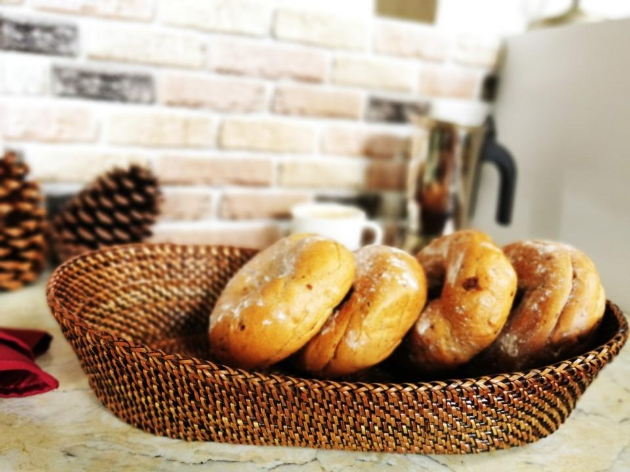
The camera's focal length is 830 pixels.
I'd like to know the distance between the white mug at pixel (335,223) and the stainless steel coffee maker at pixel (452,177). Report lengths in centimeters. Answer: 17.6
which of the spot at (125,356) and the spot at (252,127) does the camera see from farther away Answer: spot at (252,127)
Is the pine cone at pixel (107,212) nearer than 37 centimeters to the camera or not? Answer: No.
Tell me the distance from the viewpoint to the spot at (62,160). Report lengths in centimeters. Answer: 91.8
